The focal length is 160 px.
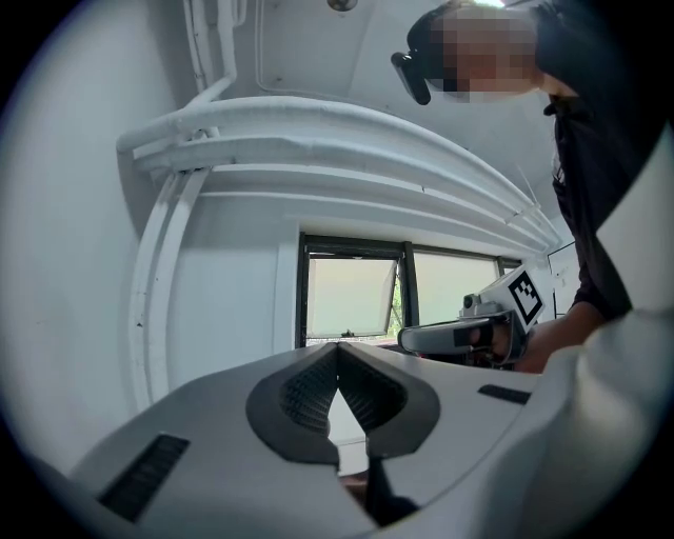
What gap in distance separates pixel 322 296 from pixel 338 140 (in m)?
1.142

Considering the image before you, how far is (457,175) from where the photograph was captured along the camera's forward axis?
0.848 meters

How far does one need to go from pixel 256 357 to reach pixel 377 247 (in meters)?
1.172

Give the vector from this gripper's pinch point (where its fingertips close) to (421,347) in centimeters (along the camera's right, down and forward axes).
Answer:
(8.4, 3.3, 3.8)

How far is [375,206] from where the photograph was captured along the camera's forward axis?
1081mm

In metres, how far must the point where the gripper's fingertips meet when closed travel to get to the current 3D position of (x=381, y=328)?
1.579

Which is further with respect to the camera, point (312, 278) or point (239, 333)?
point (312, 278)

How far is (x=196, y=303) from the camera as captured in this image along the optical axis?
2.371 ft

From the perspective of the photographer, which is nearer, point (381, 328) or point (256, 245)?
point (256, 245)

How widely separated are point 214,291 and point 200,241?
33.6 centimetres

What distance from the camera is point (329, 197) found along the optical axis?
1031 mm

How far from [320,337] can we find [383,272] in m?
0.836

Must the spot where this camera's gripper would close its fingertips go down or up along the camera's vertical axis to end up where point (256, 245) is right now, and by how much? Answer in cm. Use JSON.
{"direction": "up", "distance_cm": 18.2}

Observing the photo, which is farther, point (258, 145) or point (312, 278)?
point (312, 278)

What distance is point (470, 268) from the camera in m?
1.602

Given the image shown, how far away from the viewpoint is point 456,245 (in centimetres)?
141.6

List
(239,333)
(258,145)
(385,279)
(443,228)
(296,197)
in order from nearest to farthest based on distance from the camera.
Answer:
(258,145), (239,333), (296,197), (443,228), (385,279)

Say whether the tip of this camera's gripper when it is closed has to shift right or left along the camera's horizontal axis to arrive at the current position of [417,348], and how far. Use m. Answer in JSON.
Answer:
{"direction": "right", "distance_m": 0.080}

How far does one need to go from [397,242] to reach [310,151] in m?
1.033

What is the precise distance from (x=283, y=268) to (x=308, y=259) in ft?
1.223

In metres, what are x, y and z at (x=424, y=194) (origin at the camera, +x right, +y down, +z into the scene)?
(0.687, -0.572, 1.076)

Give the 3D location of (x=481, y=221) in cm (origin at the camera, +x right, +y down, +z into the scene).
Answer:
(158.8, -50.5, 134.1)

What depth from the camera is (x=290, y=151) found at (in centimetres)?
67.5

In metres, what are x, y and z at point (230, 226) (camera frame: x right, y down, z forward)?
(-0.659, -0.254, 0.863)

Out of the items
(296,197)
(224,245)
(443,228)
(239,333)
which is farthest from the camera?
(443,228)

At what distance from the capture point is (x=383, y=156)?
758mm

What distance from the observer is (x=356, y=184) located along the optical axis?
1.016m
